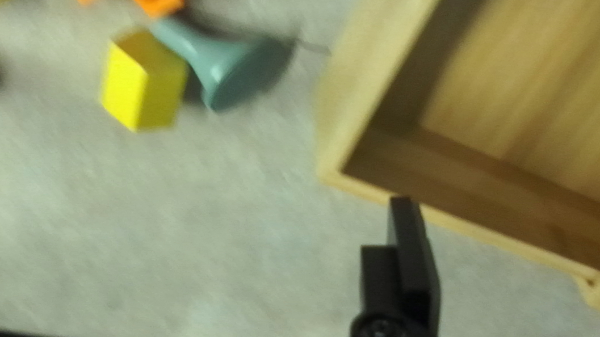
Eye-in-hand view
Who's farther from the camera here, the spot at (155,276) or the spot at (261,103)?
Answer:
the spot at (155,276)
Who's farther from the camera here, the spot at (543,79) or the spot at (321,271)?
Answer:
the spot at (321,271)
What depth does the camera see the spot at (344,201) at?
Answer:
0.425m
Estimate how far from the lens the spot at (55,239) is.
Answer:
0.446m
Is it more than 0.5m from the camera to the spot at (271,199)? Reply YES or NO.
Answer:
NO
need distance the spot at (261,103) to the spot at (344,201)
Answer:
0.095m
